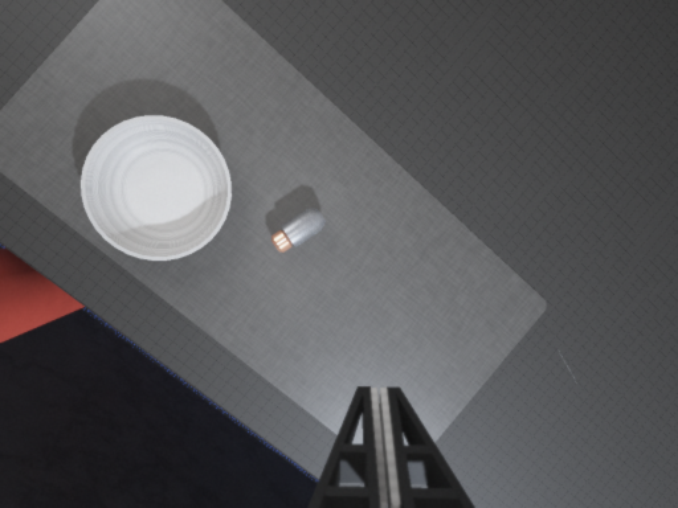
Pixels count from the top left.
- In this wrist-cam shot, should you move up or down to point straight at point [307, 61]?
= up
- Is the tool tip left of the plug at [298, 229]? Write 1 for yes and 0 for no.
= 0
- How far is the bowl at [155, 188] from the end of the gripper fingers in inches? Roughly is fine. Number only.
= 13
